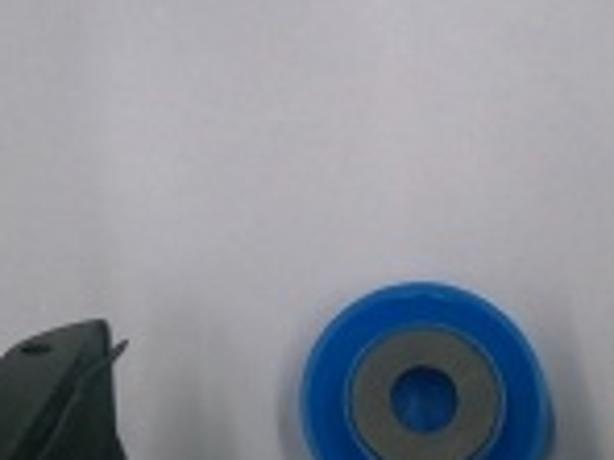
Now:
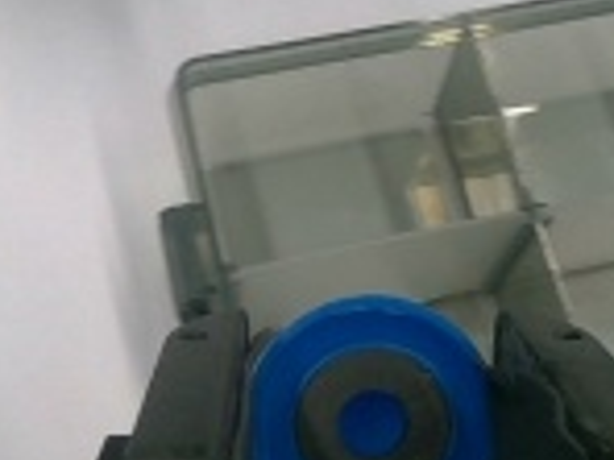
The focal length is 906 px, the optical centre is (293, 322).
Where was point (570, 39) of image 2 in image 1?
out of view
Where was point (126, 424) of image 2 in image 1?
out of view
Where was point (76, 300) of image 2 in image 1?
out of view
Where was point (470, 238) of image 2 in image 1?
out of view
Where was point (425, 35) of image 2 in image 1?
out of view
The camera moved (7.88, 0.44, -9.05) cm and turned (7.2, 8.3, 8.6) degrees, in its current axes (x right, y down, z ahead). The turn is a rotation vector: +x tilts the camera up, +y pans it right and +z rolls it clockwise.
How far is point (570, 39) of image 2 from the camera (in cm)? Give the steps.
In image 1: out of view, so can't triangulate
Estimated depth: about 20.8 cm
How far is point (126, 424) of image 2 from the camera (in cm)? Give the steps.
In image 1: out of view, so can't triangulate
Estimated depth: about 20.4 cm
